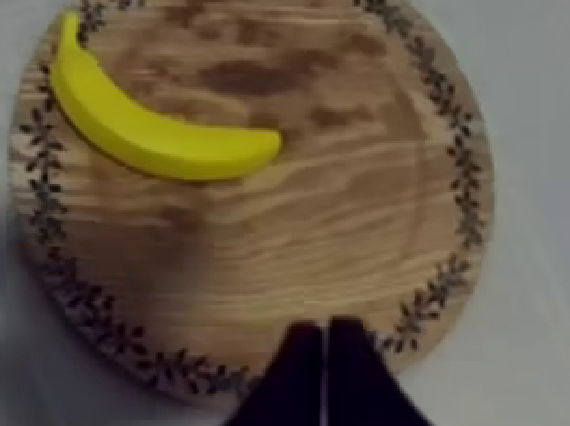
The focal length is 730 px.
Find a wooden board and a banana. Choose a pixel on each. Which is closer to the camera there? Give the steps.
Wooden board: pixel (248, 32), depth ≈ 44.5 cm
Banana: pixel (166, 146), depth ≈ 37.3 cm
Compare the depths: 37.3 < 44.5
Closer: banana
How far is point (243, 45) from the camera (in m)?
0.442
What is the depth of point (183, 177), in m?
0.386
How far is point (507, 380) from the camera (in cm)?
45.5
